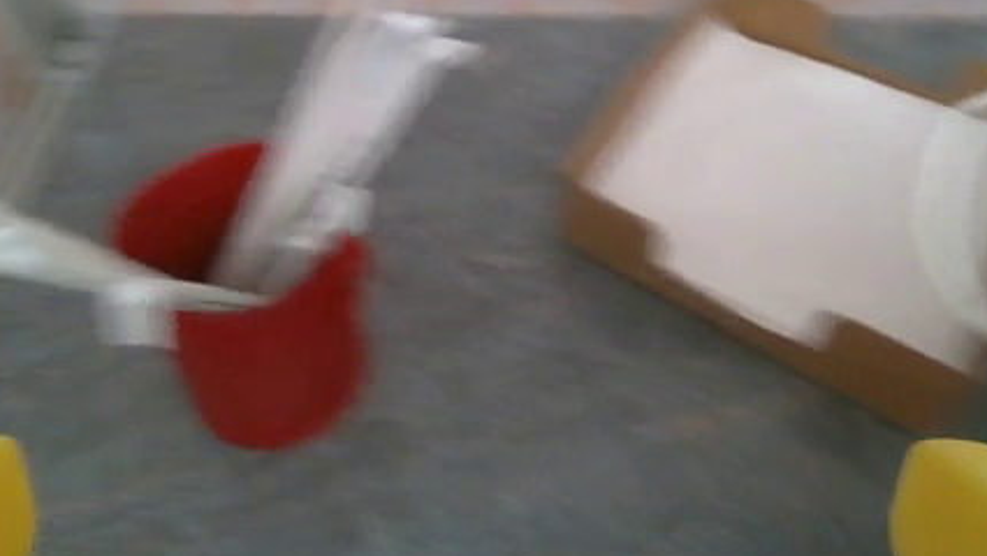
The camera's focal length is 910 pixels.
Operator: The cardboard box seen at x=874, y=369: how far in front of the fingers, along the direction the hand points?
(a) 831 mm
(b) 261 mm
(c) 465 mm
Robot: b
Operator: Compared with the jaws, is the cardboard box seen at x=874, y=369 on the left or the right?
(a) left
(b) right
Robot: b
